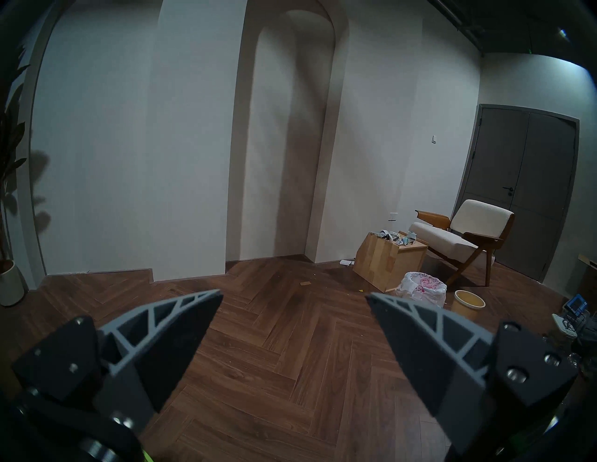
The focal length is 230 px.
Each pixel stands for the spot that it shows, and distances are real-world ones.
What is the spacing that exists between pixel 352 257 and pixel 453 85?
106.66 inches

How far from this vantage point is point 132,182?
1.35 meters

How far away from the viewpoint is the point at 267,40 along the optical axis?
1440mm

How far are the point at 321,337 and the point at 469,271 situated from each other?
212.3cm

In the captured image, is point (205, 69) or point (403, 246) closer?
point (205, 69)

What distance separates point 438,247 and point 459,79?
256.1 centimetres

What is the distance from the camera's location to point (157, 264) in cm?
141.9

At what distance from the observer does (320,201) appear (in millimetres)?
1938

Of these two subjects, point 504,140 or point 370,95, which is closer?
point 370,95

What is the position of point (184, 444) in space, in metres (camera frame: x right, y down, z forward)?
(-0.356, 0.694, 0.584)

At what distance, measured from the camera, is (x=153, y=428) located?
60.9cm

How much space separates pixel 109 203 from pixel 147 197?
0.33 meters

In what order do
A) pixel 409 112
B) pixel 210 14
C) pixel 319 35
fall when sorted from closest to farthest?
pixel 210 14, pixel 319 35, pixel 409 112

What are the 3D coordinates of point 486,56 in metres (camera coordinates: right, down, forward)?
(3.030, -2.757, 2.686)

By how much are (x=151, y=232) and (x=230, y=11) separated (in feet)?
4.68

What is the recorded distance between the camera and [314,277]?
5.838 ft

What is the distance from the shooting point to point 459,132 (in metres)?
2.93

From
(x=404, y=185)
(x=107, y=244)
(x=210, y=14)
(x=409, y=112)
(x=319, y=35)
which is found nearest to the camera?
(x=210, y=14)

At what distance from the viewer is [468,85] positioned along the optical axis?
2756 millimetres

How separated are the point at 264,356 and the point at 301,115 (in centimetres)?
168.5

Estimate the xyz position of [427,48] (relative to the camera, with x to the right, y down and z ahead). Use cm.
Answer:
(153.6, -211.3, 219.8)

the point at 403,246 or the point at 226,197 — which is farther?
the point at 403,246

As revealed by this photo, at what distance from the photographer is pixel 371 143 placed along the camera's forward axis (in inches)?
75.95
